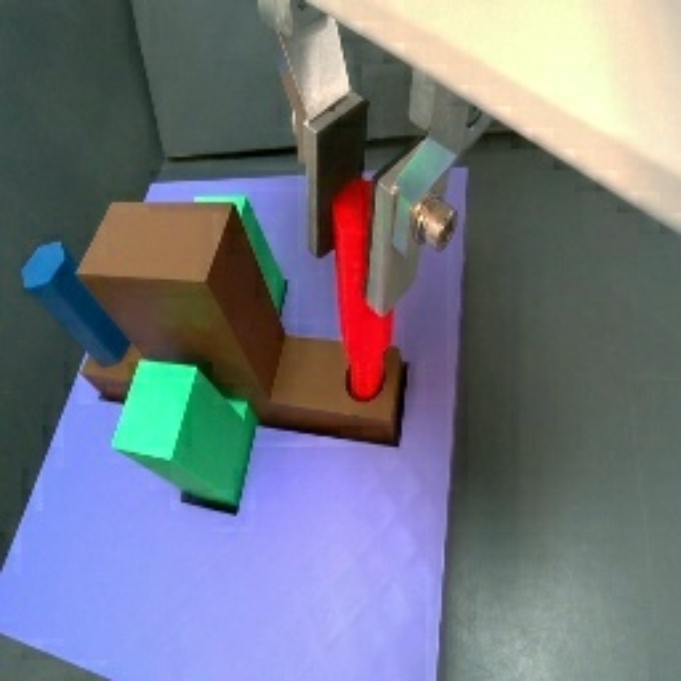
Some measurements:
* **which nearer the spot at pixel 155,216 vs the spot at pixel 352,490:** The spot at pixel 155,216.
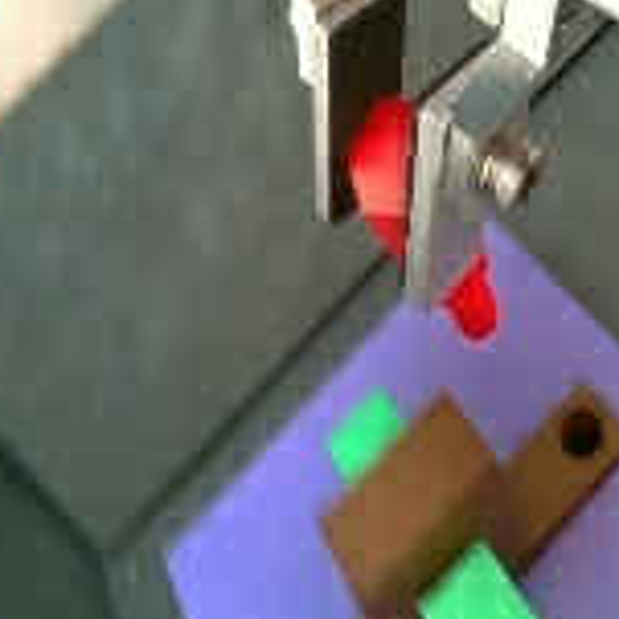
* **which nearer the spot at pixel 34,14 vs the spot at pixel 481,399:** The spot at pixel 481,399.
